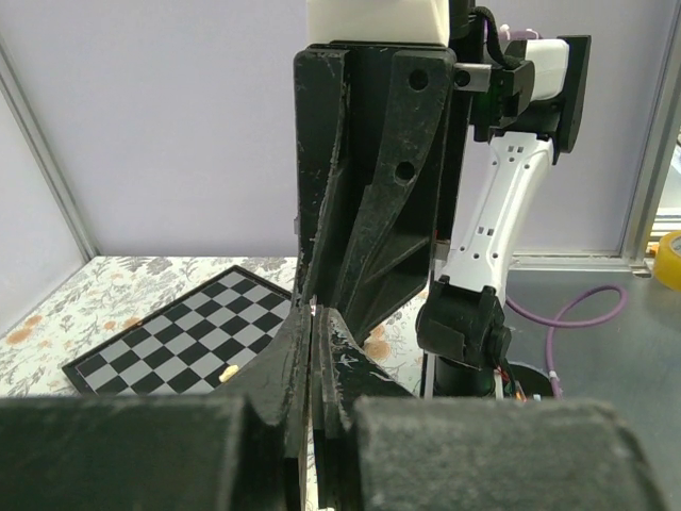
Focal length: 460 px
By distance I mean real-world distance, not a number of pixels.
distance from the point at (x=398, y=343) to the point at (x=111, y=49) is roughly 65.6 centimetres
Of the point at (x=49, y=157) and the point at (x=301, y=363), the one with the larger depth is the point at (x=49, y=157).
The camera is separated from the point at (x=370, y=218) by 17.0 centimetres.
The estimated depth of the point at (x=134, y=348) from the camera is 65.5 centimetres.
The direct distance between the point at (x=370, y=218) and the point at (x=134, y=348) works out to 59.6 centimetres.
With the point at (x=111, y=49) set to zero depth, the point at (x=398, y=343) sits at -10.6 centimetres.
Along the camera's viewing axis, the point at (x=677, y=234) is 67.9 centimetres out.
